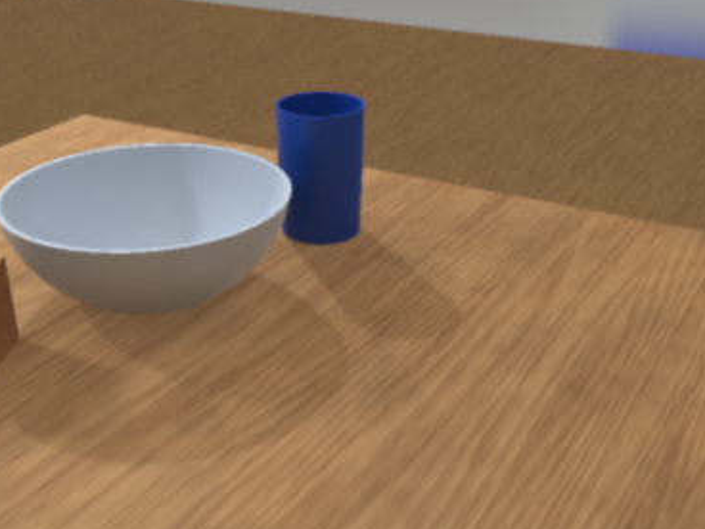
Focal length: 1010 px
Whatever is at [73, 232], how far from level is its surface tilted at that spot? 48°.
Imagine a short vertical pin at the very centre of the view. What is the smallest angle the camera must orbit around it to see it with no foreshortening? 25°.
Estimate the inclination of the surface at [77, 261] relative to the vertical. 14°.
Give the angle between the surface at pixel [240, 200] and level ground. 60°.
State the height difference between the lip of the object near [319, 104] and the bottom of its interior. 7.4 cm.
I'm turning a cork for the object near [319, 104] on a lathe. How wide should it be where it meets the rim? 5.0 cm.
